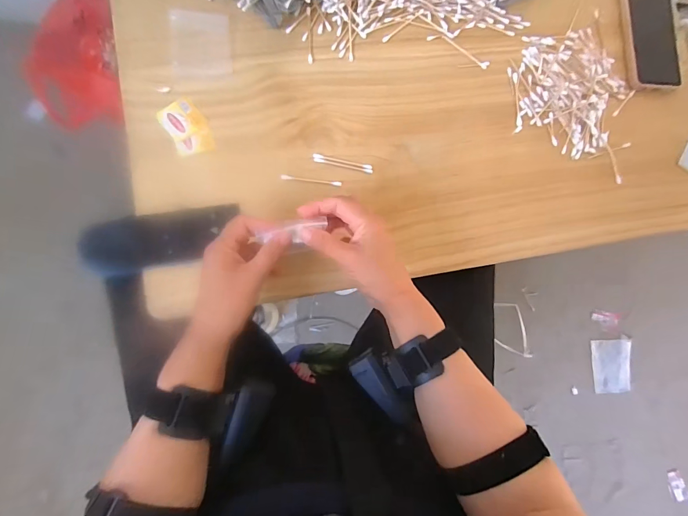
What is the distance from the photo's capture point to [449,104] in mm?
466

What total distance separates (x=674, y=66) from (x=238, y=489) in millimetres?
777

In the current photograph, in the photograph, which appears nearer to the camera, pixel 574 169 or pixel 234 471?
pixel 234 471

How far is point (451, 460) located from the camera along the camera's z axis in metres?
0.288

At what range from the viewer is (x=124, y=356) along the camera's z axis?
0.419m

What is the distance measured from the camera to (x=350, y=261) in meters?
0.322

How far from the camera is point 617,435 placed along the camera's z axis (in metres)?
1.087

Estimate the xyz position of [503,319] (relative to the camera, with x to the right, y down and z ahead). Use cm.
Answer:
(46.0, 17.8, 103.3)

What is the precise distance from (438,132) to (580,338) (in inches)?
36.17

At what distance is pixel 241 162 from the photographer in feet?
1.365

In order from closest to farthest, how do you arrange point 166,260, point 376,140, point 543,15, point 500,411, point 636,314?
point 500,411, point 166,260, point 376,140, point 543,15, point 636,314

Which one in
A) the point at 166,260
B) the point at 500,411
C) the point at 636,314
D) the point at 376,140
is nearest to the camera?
the point at 500,411

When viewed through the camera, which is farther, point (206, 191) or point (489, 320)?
point (489, 320)

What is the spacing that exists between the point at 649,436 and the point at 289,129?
4.534ft

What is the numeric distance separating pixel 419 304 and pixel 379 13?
0.380 metres

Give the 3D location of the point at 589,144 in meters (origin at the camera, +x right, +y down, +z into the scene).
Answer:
(0.336, -0.156, 0.490)

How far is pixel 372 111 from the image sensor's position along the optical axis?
45.2 cm

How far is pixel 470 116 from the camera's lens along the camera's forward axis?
47.0 centimetres

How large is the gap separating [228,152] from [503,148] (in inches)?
13.84

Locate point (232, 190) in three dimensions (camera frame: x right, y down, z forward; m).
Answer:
(-0.128, -0.077, 0.411)

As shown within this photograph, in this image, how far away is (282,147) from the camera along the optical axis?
1.394ft

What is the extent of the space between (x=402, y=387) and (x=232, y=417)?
0.489ft

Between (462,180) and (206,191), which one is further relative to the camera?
(462,180)
